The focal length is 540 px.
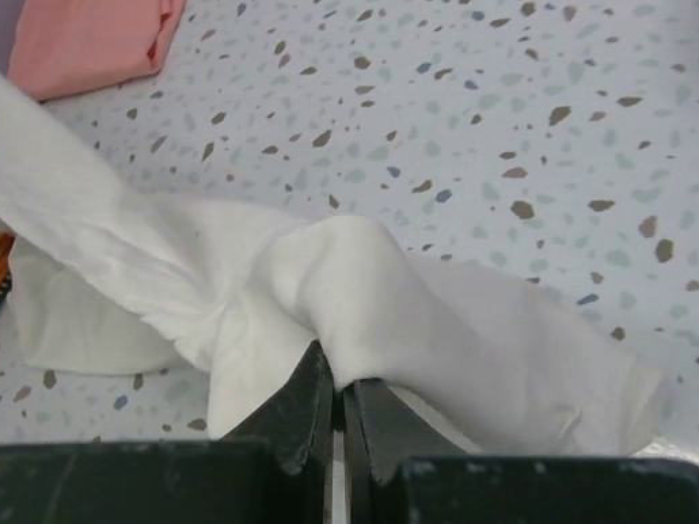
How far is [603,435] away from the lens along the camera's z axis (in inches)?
13.81

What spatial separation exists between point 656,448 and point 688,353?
0.239 feet

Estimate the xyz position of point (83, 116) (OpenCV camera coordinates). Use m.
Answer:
(-0.345, -0.189, 0.693)

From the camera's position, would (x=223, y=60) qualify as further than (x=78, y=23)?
No

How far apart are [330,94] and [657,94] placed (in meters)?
0.312

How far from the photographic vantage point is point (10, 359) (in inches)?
21.97

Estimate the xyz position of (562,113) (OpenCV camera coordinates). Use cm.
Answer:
(19.3, -13.4, 49.1)

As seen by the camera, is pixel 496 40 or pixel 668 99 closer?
pixel 668 99

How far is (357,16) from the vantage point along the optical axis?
2.040ft

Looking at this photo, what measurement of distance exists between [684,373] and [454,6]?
43.1 centimetres

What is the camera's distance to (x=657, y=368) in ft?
1.228

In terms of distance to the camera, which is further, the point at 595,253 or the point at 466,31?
the point at 466,31

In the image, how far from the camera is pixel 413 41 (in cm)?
58.0

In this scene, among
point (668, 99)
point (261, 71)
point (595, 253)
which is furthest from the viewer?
point (261, 71)

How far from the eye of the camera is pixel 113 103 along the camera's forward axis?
68.6 cm

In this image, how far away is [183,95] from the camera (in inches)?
25.64

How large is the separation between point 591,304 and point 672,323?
0.057 meters

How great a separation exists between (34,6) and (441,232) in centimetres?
66.3

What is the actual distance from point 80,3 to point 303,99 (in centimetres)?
40.0

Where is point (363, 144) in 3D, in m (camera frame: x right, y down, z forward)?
(0.013, -0.117, 0.541)

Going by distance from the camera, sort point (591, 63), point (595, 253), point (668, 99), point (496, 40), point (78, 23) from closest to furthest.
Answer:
point (595, 253) < point (668, 99) < point (591, 63) < point (496, 40) < point (78, 23)

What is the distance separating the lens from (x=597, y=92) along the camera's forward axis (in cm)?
49.0

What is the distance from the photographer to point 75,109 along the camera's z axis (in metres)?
0.703
